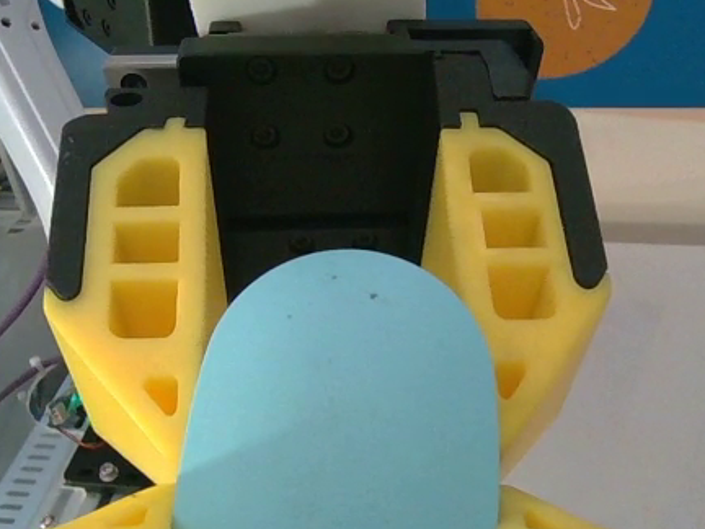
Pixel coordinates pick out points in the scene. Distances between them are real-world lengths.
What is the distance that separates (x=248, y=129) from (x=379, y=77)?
30mm

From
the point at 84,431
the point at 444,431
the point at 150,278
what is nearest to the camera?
the point at 444,431

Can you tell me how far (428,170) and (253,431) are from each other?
0.261ft

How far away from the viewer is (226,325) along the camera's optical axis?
0.08m

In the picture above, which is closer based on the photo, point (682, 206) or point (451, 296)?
point (451, 296)

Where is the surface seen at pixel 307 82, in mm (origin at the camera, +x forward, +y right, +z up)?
(134, -9, 38)

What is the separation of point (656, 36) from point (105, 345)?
2.223ft

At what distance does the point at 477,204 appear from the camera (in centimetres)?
10.8

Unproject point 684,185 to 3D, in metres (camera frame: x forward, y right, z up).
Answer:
(0.723, 0.366, 0.087)

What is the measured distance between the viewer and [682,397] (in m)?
0.52

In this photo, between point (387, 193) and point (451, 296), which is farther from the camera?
point (387, 193)

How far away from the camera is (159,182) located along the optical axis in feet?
0.37

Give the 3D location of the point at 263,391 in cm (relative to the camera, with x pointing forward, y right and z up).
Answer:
(7.9, -1.1, -1.6)

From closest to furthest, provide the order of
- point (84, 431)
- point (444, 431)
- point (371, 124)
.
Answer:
1. point (444, 431)
2. point (371, 124)
3. point (84, 431)

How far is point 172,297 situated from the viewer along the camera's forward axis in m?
0.10

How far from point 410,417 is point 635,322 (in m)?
0.57

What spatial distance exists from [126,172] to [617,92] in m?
0.66

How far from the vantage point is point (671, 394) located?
518mm

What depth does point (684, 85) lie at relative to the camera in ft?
2.17

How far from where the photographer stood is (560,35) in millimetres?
642

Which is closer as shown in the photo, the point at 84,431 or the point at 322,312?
the point at 322,312

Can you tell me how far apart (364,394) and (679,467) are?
0.46m

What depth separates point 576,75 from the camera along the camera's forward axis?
2.178 ft
